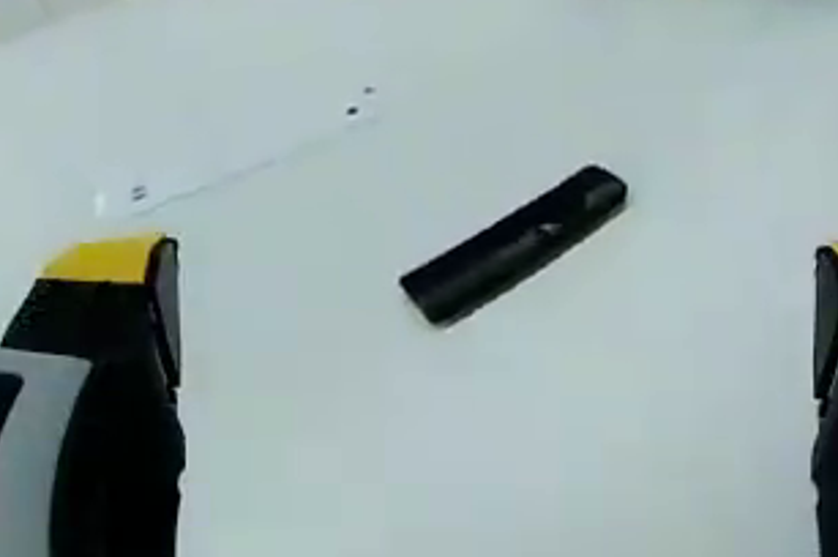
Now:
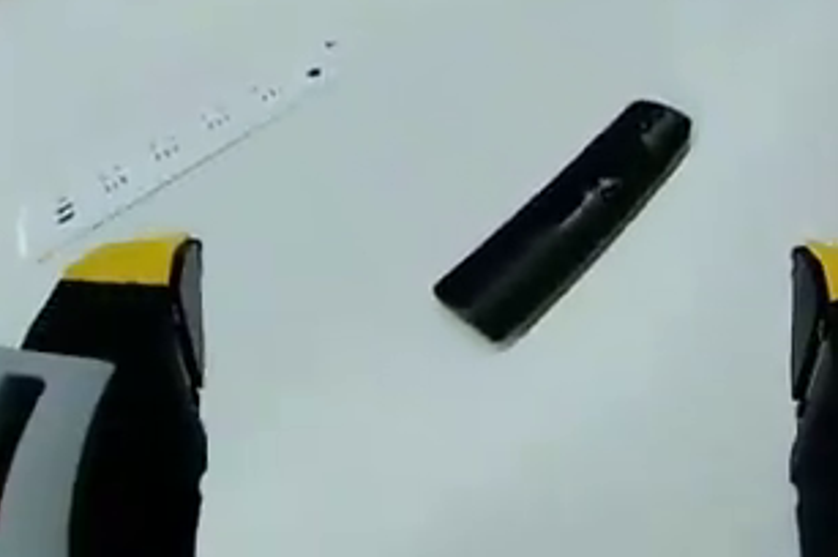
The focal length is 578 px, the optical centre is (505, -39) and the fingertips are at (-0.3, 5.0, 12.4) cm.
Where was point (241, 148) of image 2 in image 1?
[275, 170]
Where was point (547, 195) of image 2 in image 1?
[501, 226]
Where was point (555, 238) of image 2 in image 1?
[498, 260]
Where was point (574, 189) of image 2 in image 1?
[521, 227]
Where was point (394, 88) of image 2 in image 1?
[413, 132]
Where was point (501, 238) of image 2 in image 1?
[459, 254]
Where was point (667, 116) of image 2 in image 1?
[610, 181]
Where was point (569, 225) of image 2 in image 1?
[508, 253]
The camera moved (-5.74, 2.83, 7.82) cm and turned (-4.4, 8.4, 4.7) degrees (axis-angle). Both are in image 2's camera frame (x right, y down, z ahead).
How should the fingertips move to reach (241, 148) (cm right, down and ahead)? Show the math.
Match in image 1: (275, 170)
Lens distortion: too large to triangulate
Depth by eye ≈ 31.6 cm
Right of the camera ≈ -16.2 cm
Down from the camera ≈ 11.5 cm
Offset = (right, down, depth) − fingertips = (-16.2, 11.5, 31.6) − (-0.3, 5.0, 12.4) = (-15.9, 6.5, 19.2) cm
Between the fingers? no
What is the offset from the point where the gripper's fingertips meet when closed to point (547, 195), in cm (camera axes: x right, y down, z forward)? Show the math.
Match in image 1: (501, 226)
Lens distortion: large, but it mostly cancels out here
Corrected for the turn = (501, 226) rotated by (4.4, -8.4, -4.7) degrees = (437, 179)
Parallax in x = 437 − 547 = -110 px
Pixels from centre = 437 − 505 = -68 px
Depth = (focal length × move right − pixels from centre × move ahead) / parallax = (578 × (-5.74) − (-68) × 7.82) / (-110) = (-3317.72 − (-531.76)) / (-110) = -2785.96 / (-110) = 25.3 cm
Right of the camera ≈ 2.0 cm
Down from the camera ≈ 10.9 cm
Offset = (right, down, depth) − fingertips = (2.0, 10.9, 25.3) − (-0.3, 5.0, 12.4) = (2.3, 5.9, 12.9) cm
Between the fingers? no
